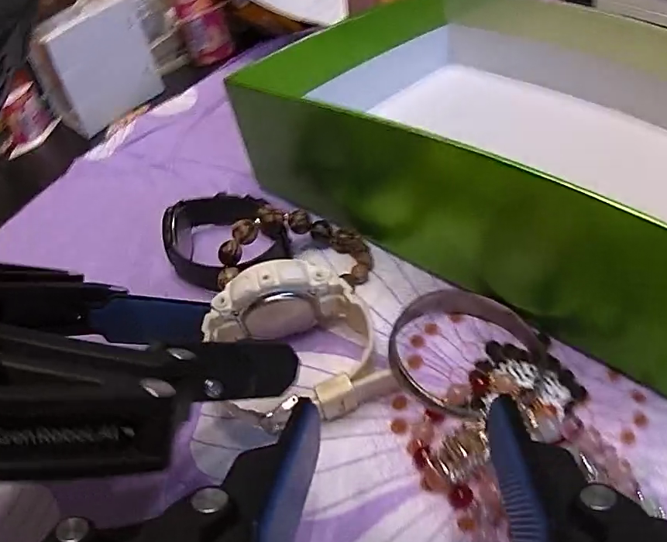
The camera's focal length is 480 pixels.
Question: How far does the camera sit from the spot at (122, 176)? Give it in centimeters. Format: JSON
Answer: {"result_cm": 34.2}

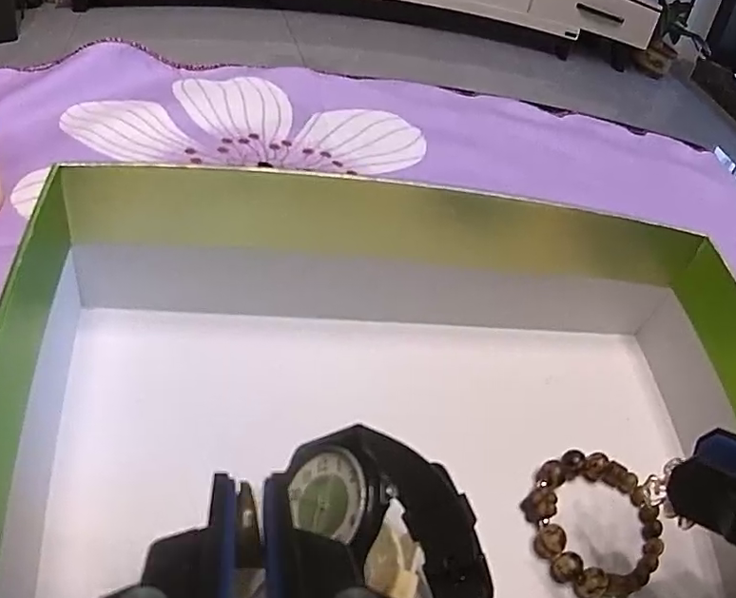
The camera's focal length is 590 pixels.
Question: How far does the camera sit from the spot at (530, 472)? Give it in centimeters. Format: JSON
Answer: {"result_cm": 21.8}

